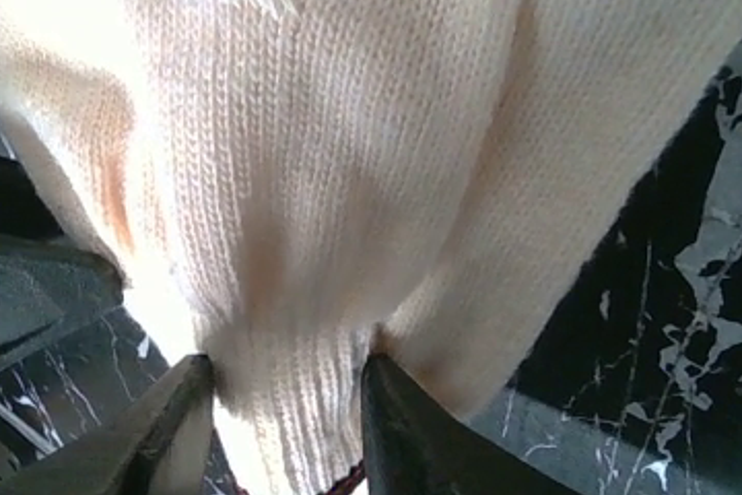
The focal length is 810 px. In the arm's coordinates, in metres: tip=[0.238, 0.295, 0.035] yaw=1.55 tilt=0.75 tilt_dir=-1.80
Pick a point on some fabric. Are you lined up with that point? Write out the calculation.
Fabric: at (336, 44)
Spot straight below the gripper: (286, 371)
Error right in the image ≈ 0.008 m
Error up in the image ≈ 0.067 m
Image right, in the arm's axes = (cos(yaw), sin(yaw)) = (cos(1.55), sin(1.55)) = (0.021, 1.000)
Image up, in the arm's axes = (-sin(yaw), cos(yaw)) = (-1.000, 0.021)
Move = error right × image right + error up × image up = 0.008 × (0.021, 1.000) + 0.067 × (-1.000, 0.021) = (-0.067, 0.009) m
Target = tip + move = (0.238, 0.295) + (-0.067, 0.009) = (0.171, 0.304) m
Length of the move = √((-0.067)² + 0.009²) = 0.068 m
Lined up (within 0.02 m)? 0.068 ≥ 0.02, so no
